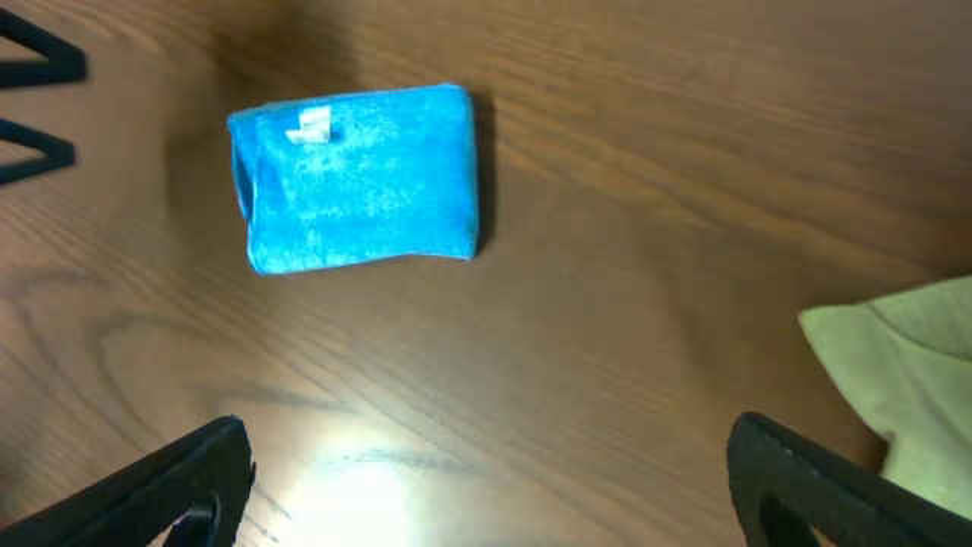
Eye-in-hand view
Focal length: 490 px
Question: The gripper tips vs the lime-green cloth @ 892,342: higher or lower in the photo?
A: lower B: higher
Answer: A

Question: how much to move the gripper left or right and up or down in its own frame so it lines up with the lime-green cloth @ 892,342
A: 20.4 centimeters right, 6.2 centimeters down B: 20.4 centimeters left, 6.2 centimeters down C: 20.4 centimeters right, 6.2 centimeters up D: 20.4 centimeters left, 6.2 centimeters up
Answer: A

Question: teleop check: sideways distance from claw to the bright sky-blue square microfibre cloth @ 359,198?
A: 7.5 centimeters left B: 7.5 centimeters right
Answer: A

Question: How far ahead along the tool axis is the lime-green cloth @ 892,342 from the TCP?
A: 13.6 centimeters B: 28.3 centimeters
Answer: A

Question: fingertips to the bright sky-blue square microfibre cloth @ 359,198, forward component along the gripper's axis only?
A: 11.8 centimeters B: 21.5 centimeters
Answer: B

